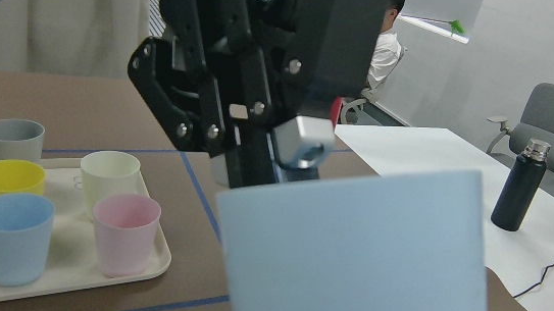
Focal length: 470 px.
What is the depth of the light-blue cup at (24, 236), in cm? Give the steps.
Actual size ≈ 10.0 cm
Edge pixels: (24, 194), (24, 283)
Size in the image = 283 - 194 = 89 px
Depth = focal length × actual size / size in the image = 470 × 10.0 / 89 = 52.8 cm
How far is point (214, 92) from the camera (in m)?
0.18
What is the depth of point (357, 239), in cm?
12.1
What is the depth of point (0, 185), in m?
0.59
